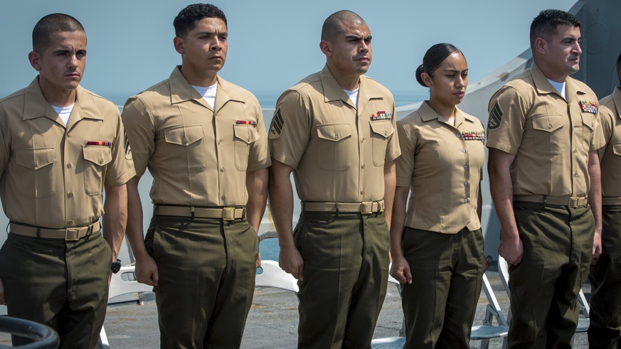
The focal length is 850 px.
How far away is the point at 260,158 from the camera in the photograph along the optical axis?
3923 mm

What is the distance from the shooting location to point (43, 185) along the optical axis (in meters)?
3.46

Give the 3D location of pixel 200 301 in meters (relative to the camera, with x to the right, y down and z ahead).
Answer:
(-0.47, 0.55, 3.68)

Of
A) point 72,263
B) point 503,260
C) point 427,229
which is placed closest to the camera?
point 72,263

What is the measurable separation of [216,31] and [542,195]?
5.99 feet

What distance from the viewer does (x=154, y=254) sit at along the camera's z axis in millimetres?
3702

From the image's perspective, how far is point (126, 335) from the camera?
6.47 meters

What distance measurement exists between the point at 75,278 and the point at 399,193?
5.37 ft

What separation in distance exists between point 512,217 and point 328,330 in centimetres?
110

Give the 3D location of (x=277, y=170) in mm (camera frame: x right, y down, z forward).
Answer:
(-152, -20, 3961)

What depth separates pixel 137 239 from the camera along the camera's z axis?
3.70 m

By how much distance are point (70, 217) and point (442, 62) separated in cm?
196

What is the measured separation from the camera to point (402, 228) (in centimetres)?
427

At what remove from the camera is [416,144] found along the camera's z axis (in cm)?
429

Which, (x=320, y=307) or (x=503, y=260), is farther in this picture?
(x=503, y=260)

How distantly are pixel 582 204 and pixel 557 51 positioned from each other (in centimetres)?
80

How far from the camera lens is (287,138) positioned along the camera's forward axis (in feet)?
12.8

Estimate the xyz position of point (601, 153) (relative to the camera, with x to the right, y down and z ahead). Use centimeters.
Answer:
(167, -12, 488)

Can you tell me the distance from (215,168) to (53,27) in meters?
0.89

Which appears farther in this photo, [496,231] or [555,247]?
[496,231]

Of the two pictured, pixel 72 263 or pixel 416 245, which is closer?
pixel 72 263

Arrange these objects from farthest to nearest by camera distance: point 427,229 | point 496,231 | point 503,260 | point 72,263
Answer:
1. point 496,231
2. point 503,260
3. point 427,229
4. point 72,263

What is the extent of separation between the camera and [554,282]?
4331 millimetres
